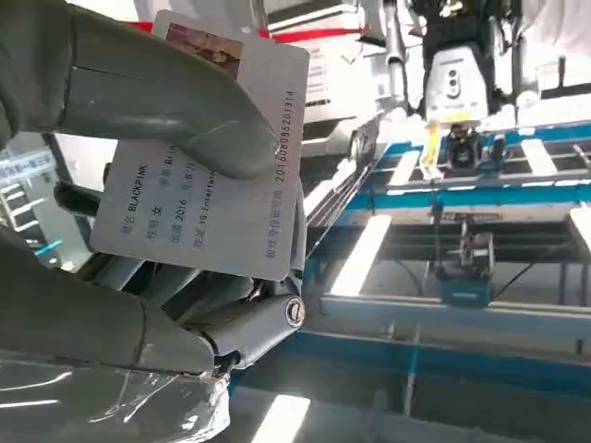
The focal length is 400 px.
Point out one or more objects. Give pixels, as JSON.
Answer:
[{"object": "white printed card", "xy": [232, 217]}]

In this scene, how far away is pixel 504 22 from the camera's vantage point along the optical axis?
189.2 cm

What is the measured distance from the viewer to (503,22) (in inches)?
74.41

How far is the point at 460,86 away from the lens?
1907mm

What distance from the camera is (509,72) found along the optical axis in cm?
202.6

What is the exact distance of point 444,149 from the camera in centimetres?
222.7

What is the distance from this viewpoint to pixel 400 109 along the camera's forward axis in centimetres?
216.1

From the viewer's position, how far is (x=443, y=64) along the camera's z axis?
1.892m
